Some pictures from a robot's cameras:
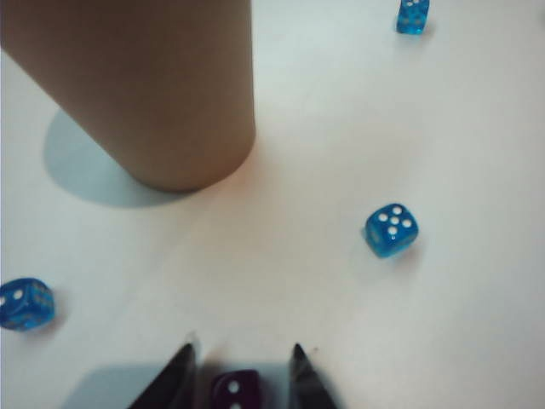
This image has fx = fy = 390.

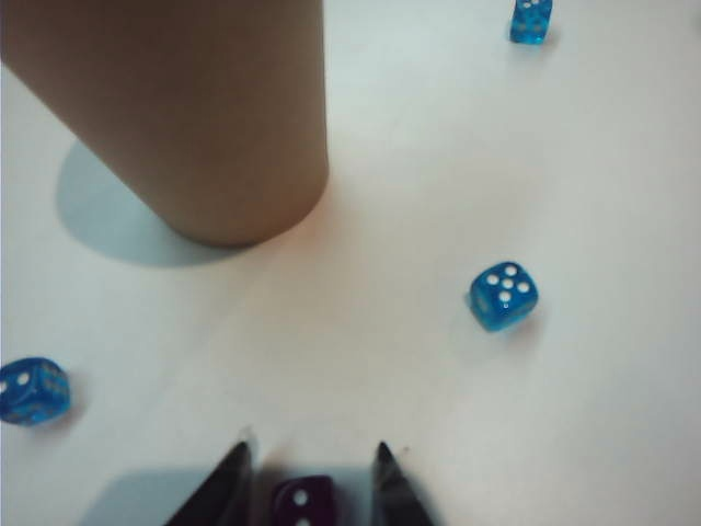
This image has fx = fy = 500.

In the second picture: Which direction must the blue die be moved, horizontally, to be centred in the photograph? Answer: right
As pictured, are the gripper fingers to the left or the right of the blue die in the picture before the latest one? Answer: right
